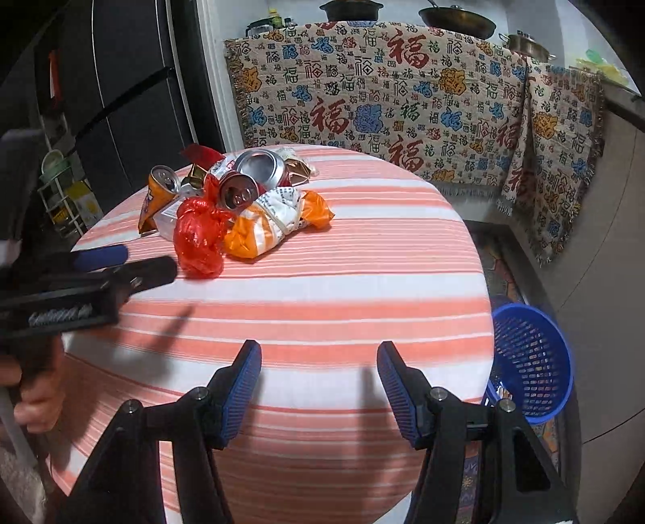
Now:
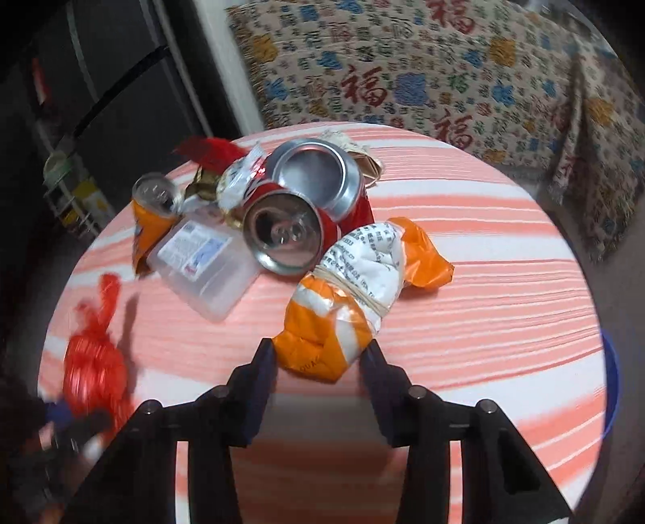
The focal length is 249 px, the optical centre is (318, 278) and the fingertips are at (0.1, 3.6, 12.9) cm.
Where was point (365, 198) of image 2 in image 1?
[289, 181]
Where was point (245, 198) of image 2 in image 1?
[220, 181]
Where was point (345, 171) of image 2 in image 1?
[275, 164]
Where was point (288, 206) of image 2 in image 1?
[243, 183]
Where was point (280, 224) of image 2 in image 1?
[238, 193]
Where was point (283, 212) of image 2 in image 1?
[240, 186]
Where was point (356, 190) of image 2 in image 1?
[281, 174]
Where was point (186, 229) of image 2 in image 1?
[181, 200]
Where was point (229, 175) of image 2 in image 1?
[213, 169]
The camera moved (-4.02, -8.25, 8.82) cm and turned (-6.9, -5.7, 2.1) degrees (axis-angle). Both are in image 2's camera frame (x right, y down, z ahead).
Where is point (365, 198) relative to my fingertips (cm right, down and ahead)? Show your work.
In image 1: (289, 181)
Lens distortion: too large to triangulate
Estimated depth ≈ 14.8 cm
Right of the camera ≈ 2.9 cm
Down from the camera ≈ -5.0 cm
From the fingertips = (right, down, depth) − fingertips = (2.9, -5.0, 14.8) − (0.1, 3.6, 12.9) = (2.8, -8.6, 1.9) cm
If I closed now, would that point be between the fingertips? no
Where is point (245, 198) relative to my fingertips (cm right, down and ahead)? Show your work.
In image 1: (220, 181)
Lens distortion: too large to triangulate
Estimated depth ≈ 16.3 cm
Right of the camera ≈ -5.2 cm
Down from the camera ≈ -5.6 cm
From the fingertips = (right, down, depth) − fingertips = (-5.2, -5.6, 16.3) − (0.1, 3.6, 12.9) = (-5.3, -9.2, 3.4) cm
If I closed now, would that point be between the fingertips? no
